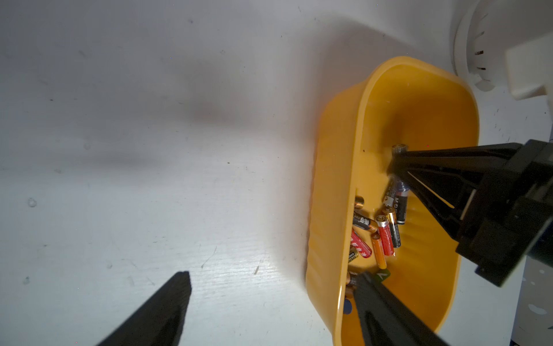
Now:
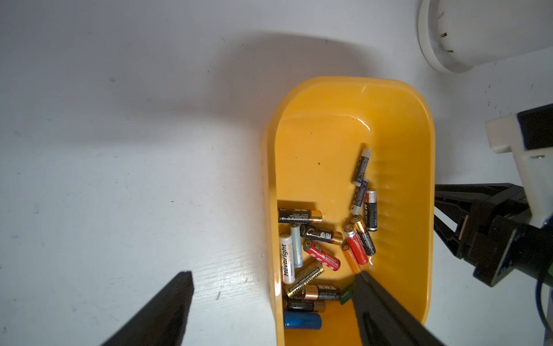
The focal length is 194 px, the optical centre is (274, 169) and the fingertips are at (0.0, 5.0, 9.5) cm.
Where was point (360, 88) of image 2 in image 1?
[429, 78]
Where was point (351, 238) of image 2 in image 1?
[383, 227]
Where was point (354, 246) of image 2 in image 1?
[384, 236]
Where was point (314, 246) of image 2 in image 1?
[353, 230]
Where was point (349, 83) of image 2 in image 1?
[426, 70]
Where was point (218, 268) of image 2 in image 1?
[260, 241]
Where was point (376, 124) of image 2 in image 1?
[416, 123]
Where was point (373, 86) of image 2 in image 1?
[441, 78]
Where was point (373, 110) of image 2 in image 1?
[420, 108]
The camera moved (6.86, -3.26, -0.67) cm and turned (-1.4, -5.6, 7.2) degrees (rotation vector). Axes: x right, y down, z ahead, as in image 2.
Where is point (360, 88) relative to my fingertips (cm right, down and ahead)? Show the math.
In image 1: (429, 78)
Lens distortion: small
Corrected for the turn = (429, 78) rotated by (1.4, 5.6, -7.2) degrees = (450, 42)
Parallax in x = 450 − 360 = 90 px
Pixels from centre = 450 − 274 = 176 px
Depth = (focal length × move right − pixels from centre × move ahead) / parallax = (194 × 6.86 − 176 × (-0.67)) / 90 = (1330.84 − (-117.92)) / 90 = 1448.76 / 90 = 16.1 cm
Right of the camera ≈ 7.2 cm
Down from the camera ≈ -6.3 cm
From the fingertips = (right, down, depth) − fingertips = (7.2, -6.3, 16.1) − (0.0, 5.0, 9.5) = (7.2, -11.3, 6.6) cm
If I closed now, would that point be between the fingertips? no
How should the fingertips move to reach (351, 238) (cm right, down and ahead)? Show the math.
In image 1: (383, 227)
Lens distortion: small
Corrected for the turn = (383, 227) rotated by (1.4, 5.6, -7.2) degrees = (415, 209)
Parallax in x = 415 − 351 = 64 px
Pixels from centre = 415 − 274 = 141 px
Depth = (focal length × move right − pixels from centre × move ahead) / parallax = (194 × 6.86 − 141 × (-0.67)) / 64 = (1330.84 − (-94.47)) / 64 = 1425.31 / 64 = 22.3 cm
Right of the camera ≈ 8.9 cm
Down from the camera ≈ 7.3 cm
From the fingertips = (right, down, depth) − fingertips = (8.9, 7.3, 22.3) − (0.0, 5.0, 9.5) = (8.9, 2.3, 12.8) cm
If I closed now, would that point be between the fingertips? no
